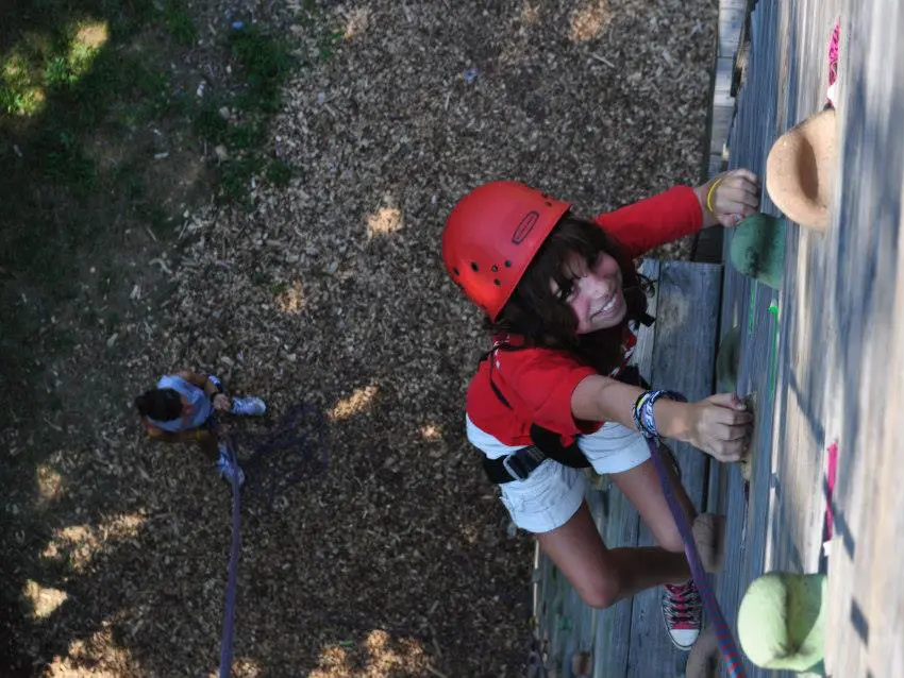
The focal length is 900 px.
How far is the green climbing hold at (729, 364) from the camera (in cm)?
321.1
